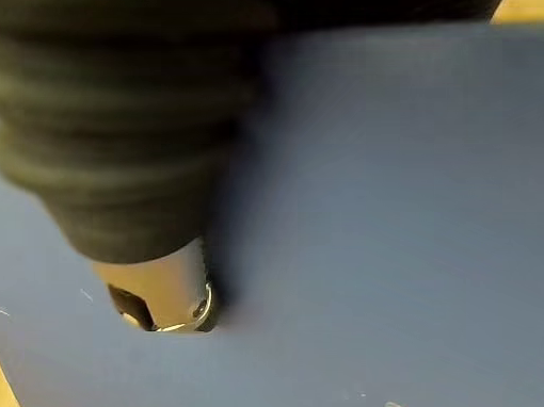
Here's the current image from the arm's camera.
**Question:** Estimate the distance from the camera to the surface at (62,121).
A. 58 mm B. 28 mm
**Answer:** A

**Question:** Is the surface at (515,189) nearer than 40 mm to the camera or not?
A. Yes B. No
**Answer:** B

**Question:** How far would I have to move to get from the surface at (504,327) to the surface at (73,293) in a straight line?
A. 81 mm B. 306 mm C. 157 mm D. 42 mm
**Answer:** C

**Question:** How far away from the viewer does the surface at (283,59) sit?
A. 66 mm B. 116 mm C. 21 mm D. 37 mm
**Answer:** A

